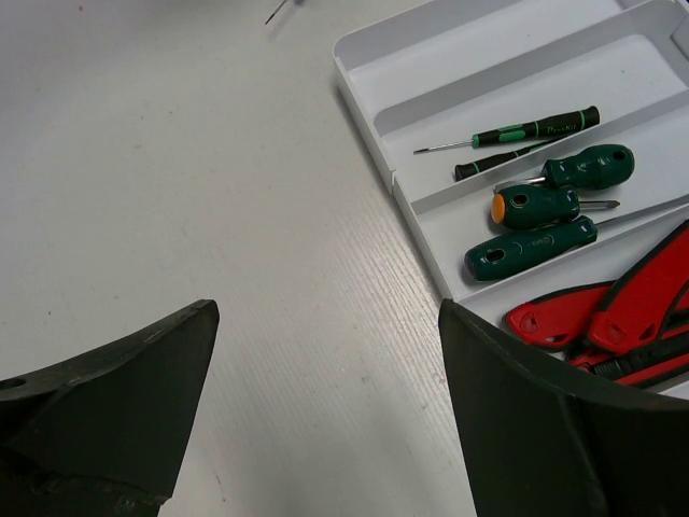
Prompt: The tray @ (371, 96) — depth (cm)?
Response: 37.9 centimetres from the camera.

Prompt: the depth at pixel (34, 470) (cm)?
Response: Its depth is about 6.4 centimetres.

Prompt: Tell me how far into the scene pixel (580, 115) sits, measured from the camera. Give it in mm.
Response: Roughly 335 millimetres.

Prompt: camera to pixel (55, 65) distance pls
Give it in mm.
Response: About 435 millimetres.

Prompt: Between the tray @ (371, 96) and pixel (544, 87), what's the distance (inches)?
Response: Around 5.9 inches.

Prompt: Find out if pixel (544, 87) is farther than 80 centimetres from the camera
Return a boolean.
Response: false

